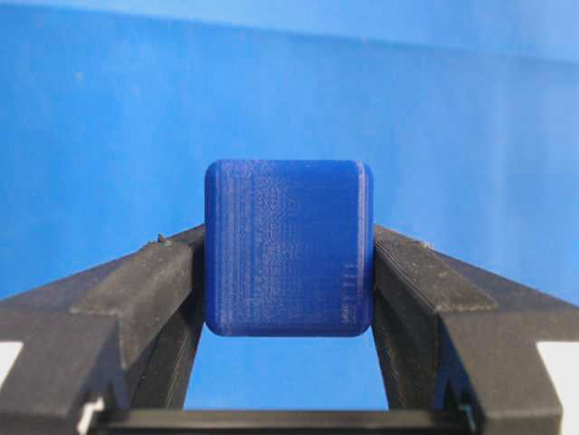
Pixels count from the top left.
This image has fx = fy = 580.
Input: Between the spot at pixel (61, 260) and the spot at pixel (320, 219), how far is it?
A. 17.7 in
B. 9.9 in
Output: B. 9.9 in
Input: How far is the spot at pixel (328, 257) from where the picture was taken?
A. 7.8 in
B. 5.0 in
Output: B. 5.0 in
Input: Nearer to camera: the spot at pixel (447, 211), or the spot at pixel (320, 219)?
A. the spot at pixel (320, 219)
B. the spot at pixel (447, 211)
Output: A. the spot at pixel (320, 219)
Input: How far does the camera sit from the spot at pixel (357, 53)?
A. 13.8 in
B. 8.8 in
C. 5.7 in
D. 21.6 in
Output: A. 13.8 in
